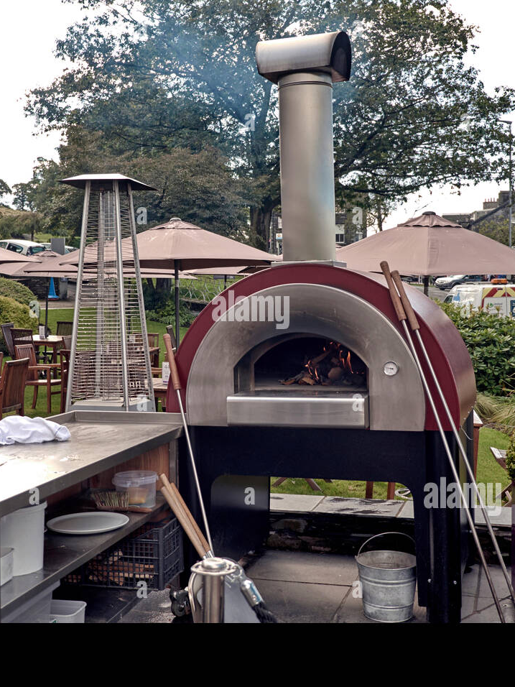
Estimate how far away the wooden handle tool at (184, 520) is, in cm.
327.5
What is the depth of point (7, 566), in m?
3.076
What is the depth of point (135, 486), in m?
4.281
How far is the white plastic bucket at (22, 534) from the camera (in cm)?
321.3
